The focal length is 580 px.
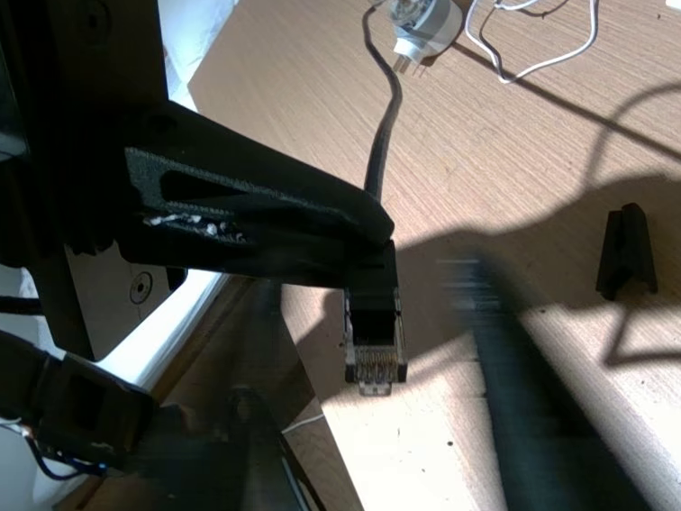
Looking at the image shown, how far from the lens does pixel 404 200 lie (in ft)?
1.822

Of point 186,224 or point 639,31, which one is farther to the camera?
point 639,31

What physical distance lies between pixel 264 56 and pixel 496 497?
726 mm

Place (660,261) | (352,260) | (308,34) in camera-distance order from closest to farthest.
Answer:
1. (352,260)
2. (660,261)
3. (308,34)

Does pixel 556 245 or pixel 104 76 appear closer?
pixel 104 76

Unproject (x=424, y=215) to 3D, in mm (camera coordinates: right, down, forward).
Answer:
(75, -35, 527)

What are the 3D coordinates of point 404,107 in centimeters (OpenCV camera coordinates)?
(6.4, -15.0, 60.2)

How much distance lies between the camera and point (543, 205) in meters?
0.436

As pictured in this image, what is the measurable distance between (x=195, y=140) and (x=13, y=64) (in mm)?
45

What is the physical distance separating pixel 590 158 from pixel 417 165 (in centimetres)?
17.2

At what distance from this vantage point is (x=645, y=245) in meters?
0.365

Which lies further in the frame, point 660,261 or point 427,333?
point 427,333

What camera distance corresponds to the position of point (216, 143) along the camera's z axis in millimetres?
153

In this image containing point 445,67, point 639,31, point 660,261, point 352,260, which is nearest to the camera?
point 352,260

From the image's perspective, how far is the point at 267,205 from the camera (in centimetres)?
14.7

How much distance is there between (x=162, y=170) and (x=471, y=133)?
40.7cm

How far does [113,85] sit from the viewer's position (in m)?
0.164

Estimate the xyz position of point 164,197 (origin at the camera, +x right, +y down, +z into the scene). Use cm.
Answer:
(-4.8, -1.5, 15.7)

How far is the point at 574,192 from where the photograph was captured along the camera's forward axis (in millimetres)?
421

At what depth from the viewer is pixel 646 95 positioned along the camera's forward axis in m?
0.405

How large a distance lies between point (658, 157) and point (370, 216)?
318 mm

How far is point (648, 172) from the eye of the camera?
1.262 feet

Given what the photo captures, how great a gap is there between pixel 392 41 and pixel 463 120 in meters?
0.177
